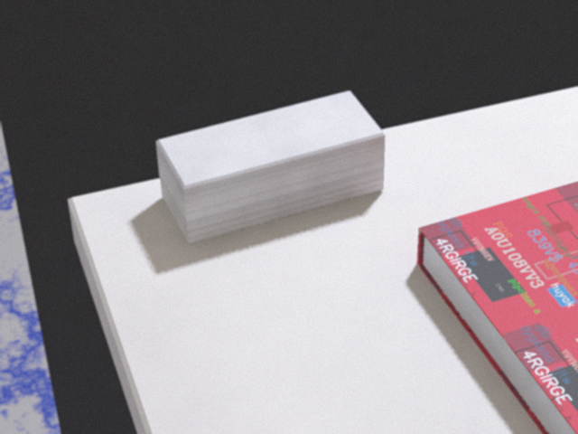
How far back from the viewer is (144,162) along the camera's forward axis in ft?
3.074

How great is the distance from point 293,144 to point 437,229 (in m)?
0.077

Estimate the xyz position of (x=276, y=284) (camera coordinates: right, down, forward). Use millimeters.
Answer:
(-5, 29, 582)

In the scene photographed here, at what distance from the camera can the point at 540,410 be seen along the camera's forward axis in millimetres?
515

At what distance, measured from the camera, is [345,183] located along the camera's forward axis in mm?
617

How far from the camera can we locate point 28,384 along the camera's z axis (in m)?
1.455

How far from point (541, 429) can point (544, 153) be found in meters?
0.177

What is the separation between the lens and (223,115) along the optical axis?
0.934 meters

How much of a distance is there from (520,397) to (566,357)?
0.085 feet

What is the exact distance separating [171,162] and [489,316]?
15.8cm

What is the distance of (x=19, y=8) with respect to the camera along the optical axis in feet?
2.737

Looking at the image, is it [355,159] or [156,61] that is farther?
[156,61]

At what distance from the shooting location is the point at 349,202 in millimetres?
624

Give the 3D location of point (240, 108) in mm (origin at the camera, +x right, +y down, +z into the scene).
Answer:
(-33, -75, 936)

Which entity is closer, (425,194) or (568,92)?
(425,194)

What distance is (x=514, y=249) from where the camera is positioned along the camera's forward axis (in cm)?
56.4

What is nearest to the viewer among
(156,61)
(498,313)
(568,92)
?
(498,313)

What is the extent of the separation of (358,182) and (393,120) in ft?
1.227

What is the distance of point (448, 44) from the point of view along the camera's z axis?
960 mm

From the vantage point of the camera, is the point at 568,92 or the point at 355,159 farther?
the point at 568,92

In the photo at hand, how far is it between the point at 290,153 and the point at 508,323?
0.130 meters

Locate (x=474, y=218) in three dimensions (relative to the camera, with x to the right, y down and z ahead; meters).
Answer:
(0.080, 0.001, 0.580)

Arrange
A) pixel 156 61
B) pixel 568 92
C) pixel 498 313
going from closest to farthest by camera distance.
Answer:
pixel 498 313 < pixel 568 92 < pixel 156 61
